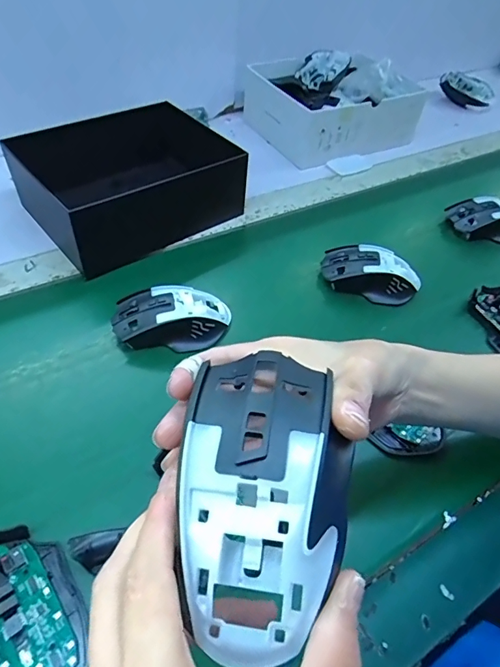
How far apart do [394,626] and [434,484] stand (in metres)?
0.13

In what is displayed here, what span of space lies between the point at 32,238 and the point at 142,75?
378 mm

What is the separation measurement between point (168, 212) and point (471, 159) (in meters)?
0.54

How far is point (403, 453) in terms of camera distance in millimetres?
382

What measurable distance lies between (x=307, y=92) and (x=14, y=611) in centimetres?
76.8

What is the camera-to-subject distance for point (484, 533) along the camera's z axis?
1.134ft

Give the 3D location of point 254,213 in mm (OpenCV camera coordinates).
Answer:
(7, -164, 604)

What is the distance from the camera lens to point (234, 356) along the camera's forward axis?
0.706 ft

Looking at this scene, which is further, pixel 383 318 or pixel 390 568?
pixel 383 318

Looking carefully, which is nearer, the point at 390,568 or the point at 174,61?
the point at 390,568

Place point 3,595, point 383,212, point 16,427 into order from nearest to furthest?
point 3,595
point 16,427
point 383,212

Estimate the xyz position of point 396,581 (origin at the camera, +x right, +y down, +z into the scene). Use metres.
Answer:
(0.105, 0.178, 0.316)

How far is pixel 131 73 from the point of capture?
28.60 inches

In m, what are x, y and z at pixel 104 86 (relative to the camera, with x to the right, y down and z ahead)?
(-0.242, -0.410, 0.734)

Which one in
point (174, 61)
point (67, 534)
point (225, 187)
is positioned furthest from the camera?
point (174, 61)

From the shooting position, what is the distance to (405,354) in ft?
0.85

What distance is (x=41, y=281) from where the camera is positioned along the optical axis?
487 mm

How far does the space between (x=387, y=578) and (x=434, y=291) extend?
33.8 centimetres

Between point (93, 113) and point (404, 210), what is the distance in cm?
54.3

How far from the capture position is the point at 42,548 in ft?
1.01

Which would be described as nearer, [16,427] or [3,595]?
[3,595]

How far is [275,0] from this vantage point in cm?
136.7

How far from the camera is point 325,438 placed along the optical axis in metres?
0.17
